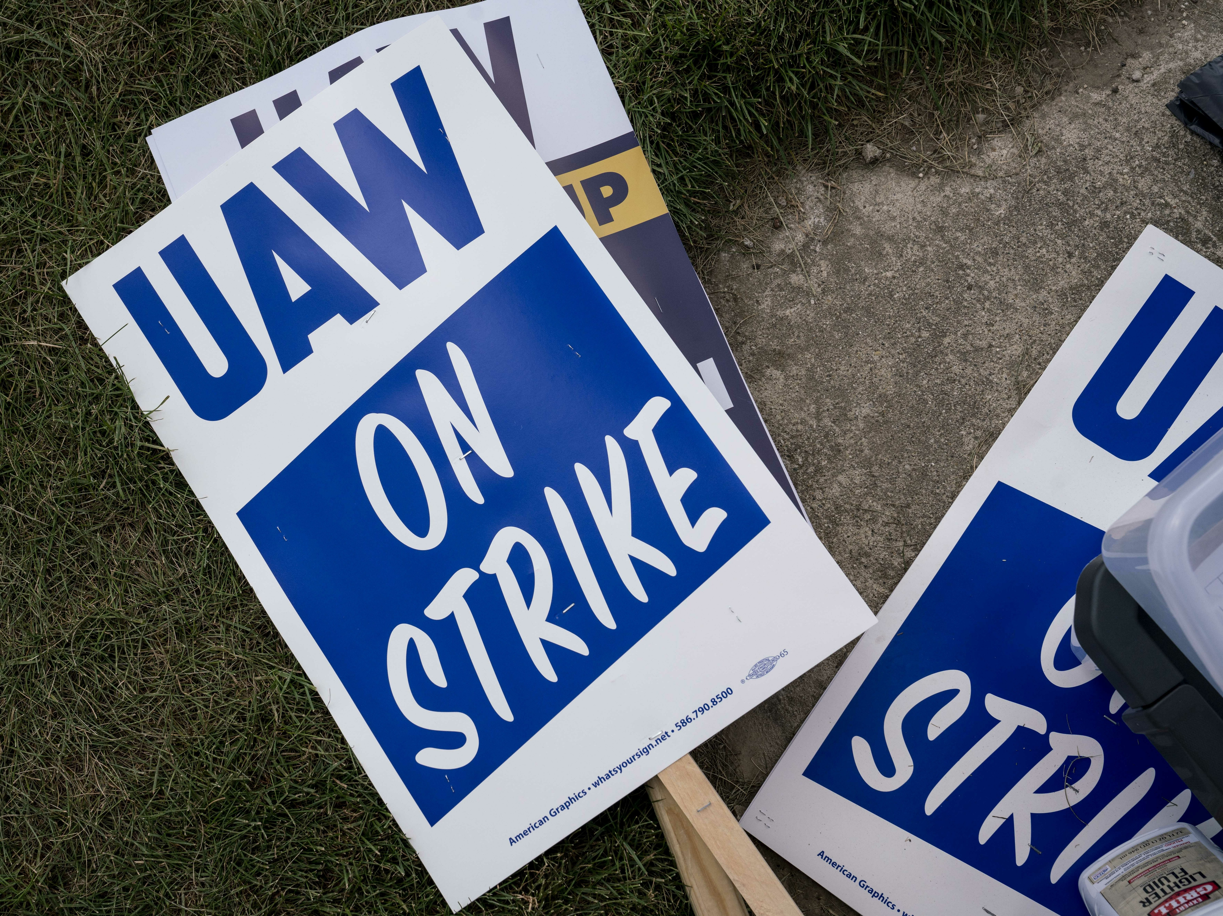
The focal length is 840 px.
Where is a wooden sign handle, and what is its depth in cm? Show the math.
Position in the image: (713, 848)
Endpoints: (662, 772), (761, 915)
Span in pixels = √((761 − 662)² + (915 − 772)²) = 174 px
True span ≈ 12.6 cm
Distance = focal length × true span / span in pixels = 840 × 12.6 / 174 = 60.8 cm
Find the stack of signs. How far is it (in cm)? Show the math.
Position in the image: (464, 460)
Endpoints: (256, 142), (659, 766)
Span in pixels = √((659 − 256)² + (766 − 142)²) = 743 px
True span ≈ 56.4 cm
Distance = focal length × true span / span in pixels = 840 × 56.4 / 743 = 63.8 cm
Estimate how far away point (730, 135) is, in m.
0.686
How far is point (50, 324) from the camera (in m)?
0.702
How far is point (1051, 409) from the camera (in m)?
0.677
